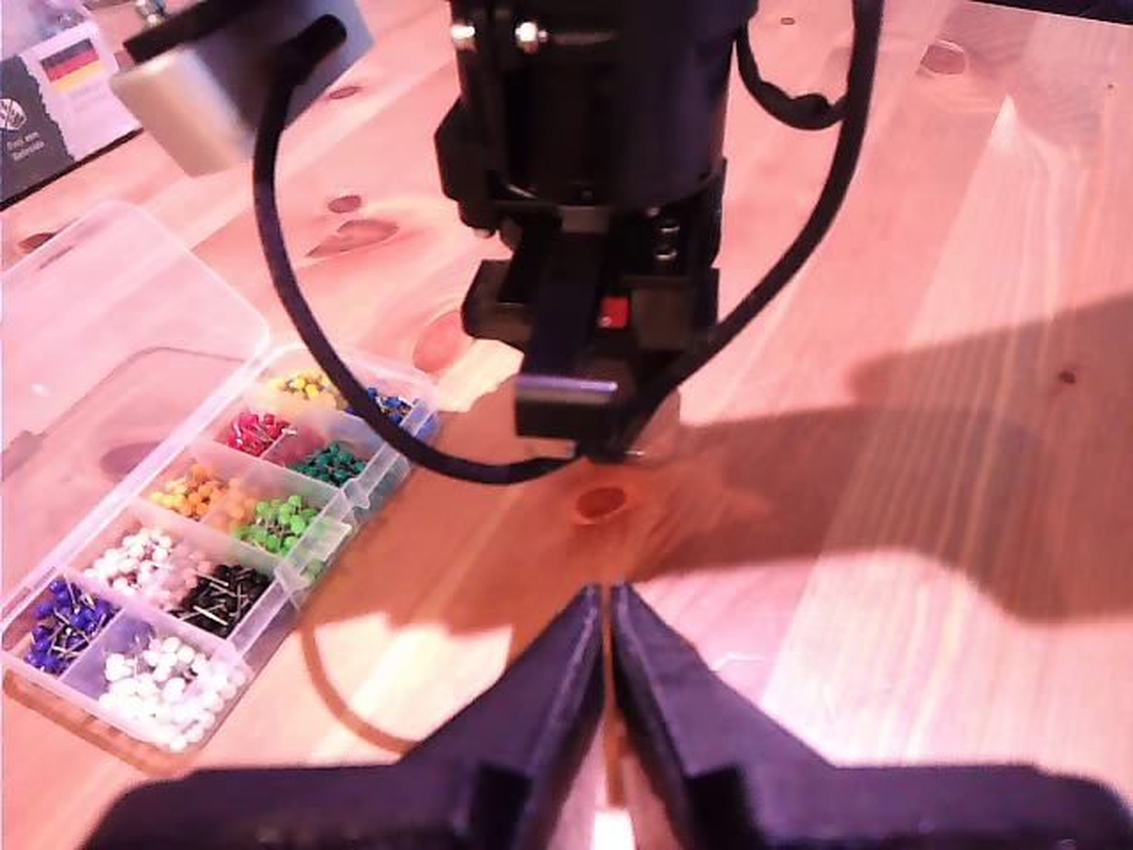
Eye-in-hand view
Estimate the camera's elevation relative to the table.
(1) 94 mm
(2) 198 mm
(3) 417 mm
(2) 198 mm
